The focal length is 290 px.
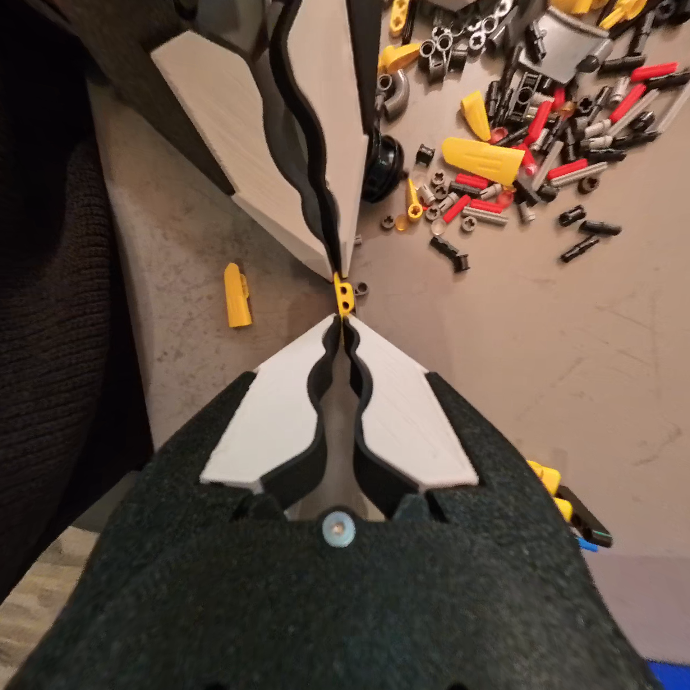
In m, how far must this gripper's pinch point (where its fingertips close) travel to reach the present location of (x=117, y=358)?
0.17

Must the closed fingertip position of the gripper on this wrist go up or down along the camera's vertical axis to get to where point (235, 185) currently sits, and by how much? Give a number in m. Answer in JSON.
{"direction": "up", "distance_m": 0.045}

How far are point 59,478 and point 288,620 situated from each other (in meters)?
0.19

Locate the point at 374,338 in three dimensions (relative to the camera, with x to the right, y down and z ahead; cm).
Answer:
(1.2, -0.3, 11.4)

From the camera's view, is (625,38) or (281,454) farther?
(625,38)

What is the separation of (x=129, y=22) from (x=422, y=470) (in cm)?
13.7

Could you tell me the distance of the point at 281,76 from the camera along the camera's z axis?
0.10 metres

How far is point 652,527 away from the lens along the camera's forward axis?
0.16 m

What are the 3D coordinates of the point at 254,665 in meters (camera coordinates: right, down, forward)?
(-0.012, 0.042, 0.038)

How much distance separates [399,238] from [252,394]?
0.12 meters

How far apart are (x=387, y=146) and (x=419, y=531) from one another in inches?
6.23

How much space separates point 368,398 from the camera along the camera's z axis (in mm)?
96

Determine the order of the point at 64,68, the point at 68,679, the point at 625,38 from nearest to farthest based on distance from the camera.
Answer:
1. the point at 68,679
2. the point at 625,38
3. the point at 64,68

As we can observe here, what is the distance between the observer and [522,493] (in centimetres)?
6.2

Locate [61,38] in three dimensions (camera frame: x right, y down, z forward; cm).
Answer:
(-17.3, -18.7, 17.7)

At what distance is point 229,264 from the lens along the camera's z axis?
17.9cm

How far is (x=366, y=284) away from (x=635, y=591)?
0.23m

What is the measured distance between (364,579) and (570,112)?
0.20 metres

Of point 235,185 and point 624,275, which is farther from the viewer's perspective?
point 624,275

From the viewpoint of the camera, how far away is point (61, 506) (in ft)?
0.62

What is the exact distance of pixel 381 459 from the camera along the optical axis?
6.9 cm

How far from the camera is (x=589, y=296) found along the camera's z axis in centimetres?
15.0

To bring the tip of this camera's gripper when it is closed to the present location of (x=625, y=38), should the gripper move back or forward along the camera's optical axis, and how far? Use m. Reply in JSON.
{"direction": "back", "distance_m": 0.020}

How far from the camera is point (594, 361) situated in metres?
0.15

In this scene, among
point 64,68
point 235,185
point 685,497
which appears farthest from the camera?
point 64,68

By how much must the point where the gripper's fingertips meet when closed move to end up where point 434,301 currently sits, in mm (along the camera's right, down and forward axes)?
(51, -11, 13)

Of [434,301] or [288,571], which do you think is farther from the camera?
[434,301]
